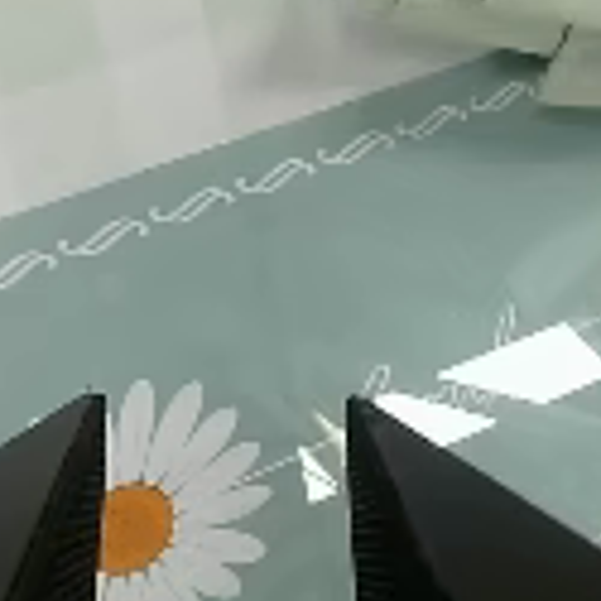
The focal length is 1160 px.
distance from camera to the point at [502, 271]: 48.7cm
the point at [300, 569] depth beyond the point at [16, 252]: 9.4cm
estimated 3D distance, the point at [396, 64] to the point at [257, 16]: 6.2cm
depth to the point at [257, 16]: 40.3cm
depth at the point at [396, 146]: 44.5cm
the point at [300, 569] → the point at [16, 252] length: 18.4cm
line length the point at [502, 271] to the point at [271, 2]: 15.6cm
the point at [396, 64] depth: 43.5cm
